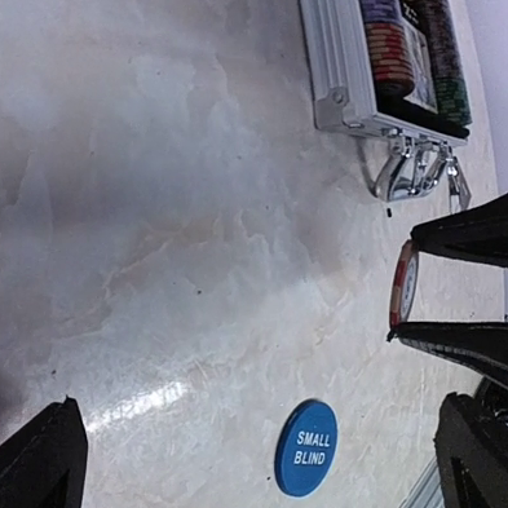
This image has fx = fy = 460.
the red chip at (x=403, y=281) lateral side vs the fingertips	Right
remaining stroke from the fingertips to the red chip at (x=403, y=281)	7.5 cm
